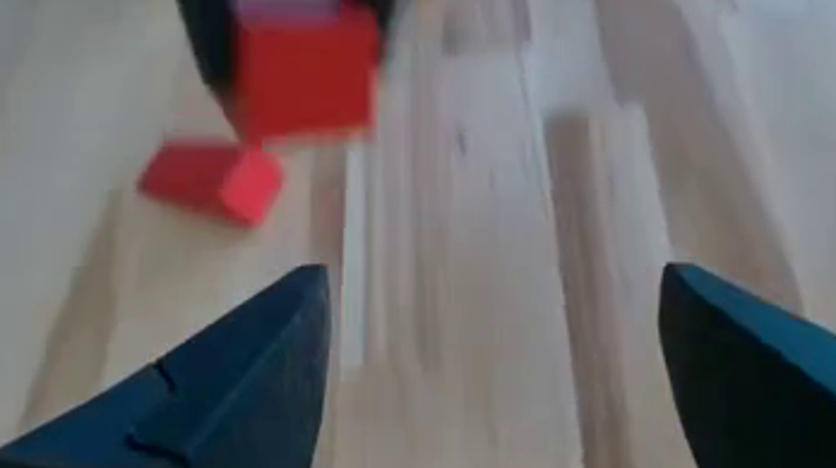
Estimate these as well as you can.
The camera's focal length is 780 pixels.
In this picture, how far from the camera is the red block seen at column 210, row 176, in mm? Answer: Maybe 325 mm.
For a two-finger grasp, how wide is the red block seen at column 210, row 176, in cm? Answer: Probably around 2.9 cm.
